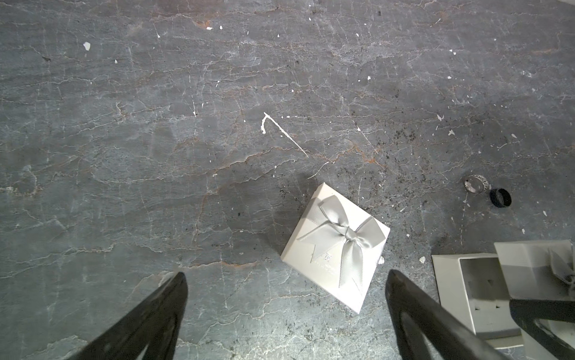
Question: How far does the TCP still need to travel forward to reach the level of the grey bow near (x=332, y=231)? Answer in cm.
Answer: 7.1 cm

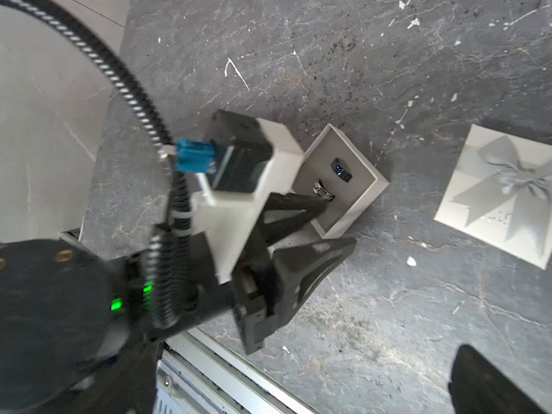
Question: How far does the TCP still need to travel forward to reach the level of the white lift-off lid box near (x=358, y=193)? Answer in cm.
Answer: 19.7 cm

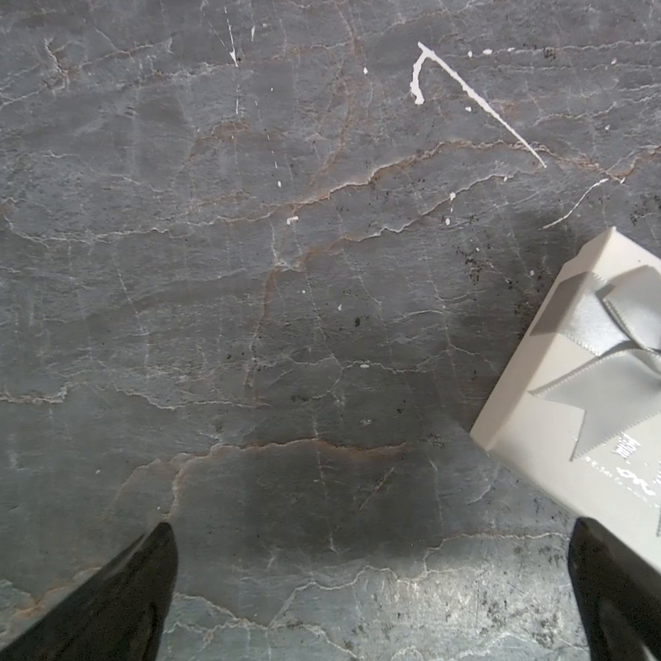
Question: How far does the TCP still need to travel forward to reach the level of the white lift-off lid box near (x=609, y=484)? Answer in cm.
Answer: 1.8 cm

